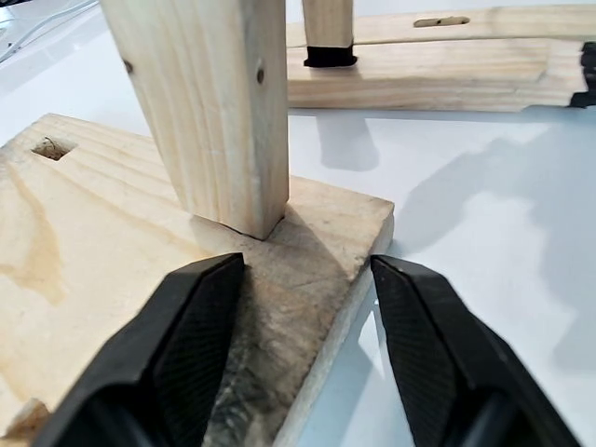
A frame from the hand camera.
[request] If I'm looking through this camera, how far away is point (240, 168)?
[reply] 0.086 m
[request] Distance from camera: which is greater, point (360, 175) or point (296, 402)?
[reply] Point (360, 175)
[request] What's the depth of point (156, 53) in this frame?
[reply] 0.071 m
